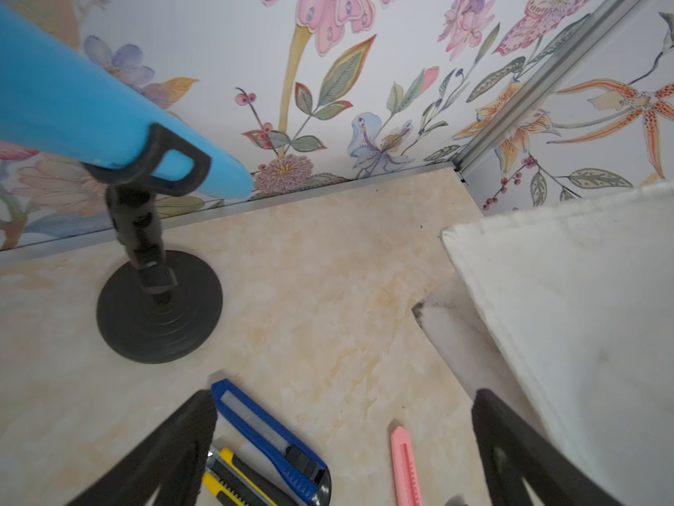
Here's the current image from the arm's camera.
<question>Between the black stand at (159, 306) and the image centre, which has the smaller pixel x-coordinate, the centre or the object?
A. the object B. the centre</question>
<answer>A</answer>
<question>Suppose the blue tube at (54, 87) moved straight down the image without any sideways drift. Would it end up in the right half of the frame?
A. no B. yes</question>
<answer>A</answer>
